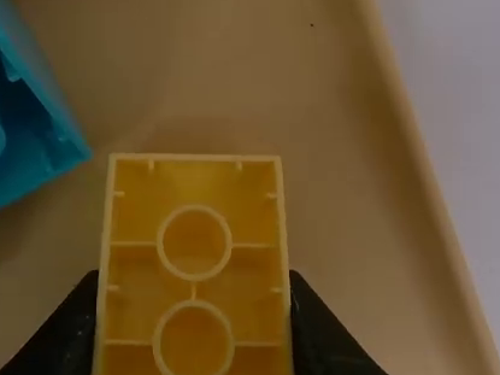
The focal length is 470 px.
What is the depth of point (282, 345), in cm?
7.7
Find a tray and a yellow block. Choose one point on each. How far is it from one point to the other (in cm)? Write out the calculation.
Tray: at (390, 88), depth ~ 10.1 cm
Yellow block: at (193, 282), depth ~ 8.0 cm
Difference in the image plane ~ 5.5 cm
Depth difference = 10.1 - 8.0 = 2.1 cm
Distance = sqrt(difference in the image plane**2 + depth difference**2) = sqrt(5.5**2 + 2.1**2) = 5.9 cm
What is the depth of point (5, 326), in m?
0.098
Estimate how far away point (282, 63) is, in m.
0.100
